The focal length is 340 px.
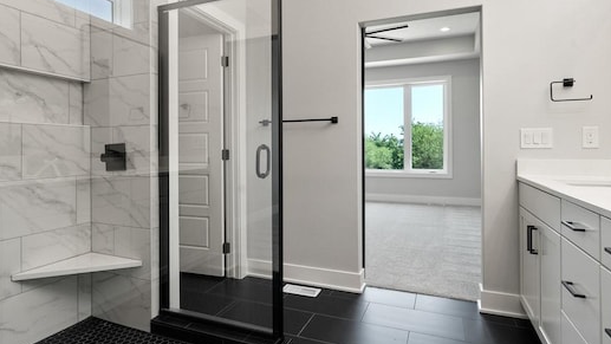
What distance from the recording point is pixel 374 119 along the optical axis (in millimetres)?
6756

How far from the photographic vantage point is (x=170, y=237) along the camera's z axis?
6.20 ft

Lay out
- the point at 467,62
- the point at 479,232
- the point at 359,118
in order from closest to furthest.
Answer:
the point at 359,118 → the point at 479,232 → the point at 467,62

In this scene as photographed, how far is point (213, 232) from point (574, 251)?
1683mm

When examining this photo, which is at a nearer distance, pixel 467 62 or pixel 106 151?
pixel 106 151

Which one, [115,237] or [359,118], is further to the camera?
[359,118]

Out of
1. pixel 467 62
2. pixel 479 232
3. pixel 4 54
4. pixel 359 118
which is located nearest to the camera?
pixel 4 54

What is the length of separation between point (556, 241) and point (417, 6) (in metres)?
1.71

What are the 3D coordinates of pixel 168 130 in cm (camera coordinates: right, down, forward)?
(-76, -23, 184)

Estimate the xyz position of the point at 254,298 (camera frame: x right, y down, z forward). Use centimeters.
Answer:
(-29, 71, 195)

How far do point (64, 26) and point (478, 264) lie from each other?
3.55 m

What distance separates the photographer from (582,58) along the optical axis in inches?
79.5

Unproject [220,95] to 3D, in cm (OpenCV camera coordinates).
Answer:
(-49, -44, 190)

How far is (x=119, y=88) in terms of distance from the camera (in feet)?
5.93

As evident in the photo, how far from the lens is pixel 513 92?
84.2 inches

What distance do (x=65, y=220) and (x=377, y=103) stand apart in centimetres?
581

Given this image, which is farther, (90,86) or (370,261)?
(370,261)

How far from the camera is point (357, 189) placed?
2558 millimetres

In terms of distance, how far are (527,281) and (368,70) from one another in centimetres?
527

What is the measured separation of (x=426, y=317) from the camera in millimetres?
2180

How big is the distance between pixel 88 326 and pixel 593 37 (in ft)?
11.0

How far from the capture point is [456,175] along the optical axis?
20.1 ft

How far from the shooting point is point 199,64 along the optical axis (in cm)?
183
